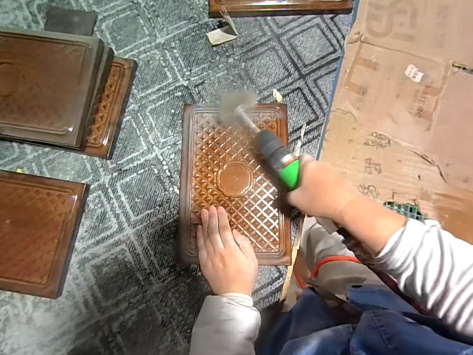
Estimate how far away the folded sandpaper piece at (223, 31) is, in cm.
47.6
